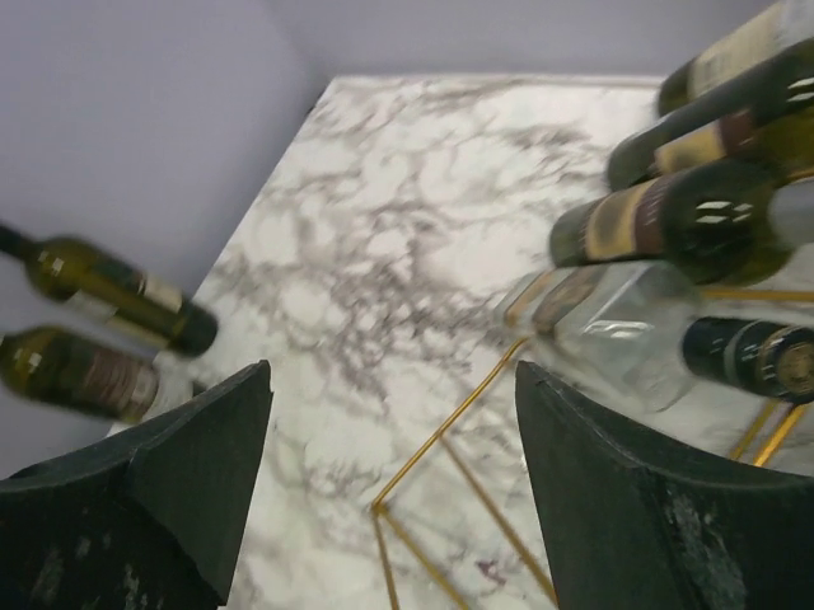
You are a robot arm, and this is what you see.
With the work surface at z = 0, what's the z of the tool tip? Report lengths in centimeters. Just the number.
30.4
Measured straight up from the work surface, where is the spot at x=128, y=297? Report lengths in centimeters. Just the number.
12.9
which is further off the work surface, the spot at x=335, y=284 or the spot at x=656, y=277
spot at x=656, y=277
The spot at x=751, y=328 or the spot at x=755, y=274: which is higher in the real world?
spot at x=751, y=328
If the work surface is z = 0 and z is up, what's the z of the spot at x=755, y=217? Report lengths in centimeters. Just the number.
18.3
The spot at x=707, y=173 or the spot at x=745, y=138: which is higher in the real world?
spot at x=707, y=173
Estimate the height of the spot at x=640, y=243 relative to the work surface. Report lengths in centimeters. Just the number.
14.7
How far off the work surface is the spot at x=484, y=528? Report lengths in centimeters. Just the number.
0.0
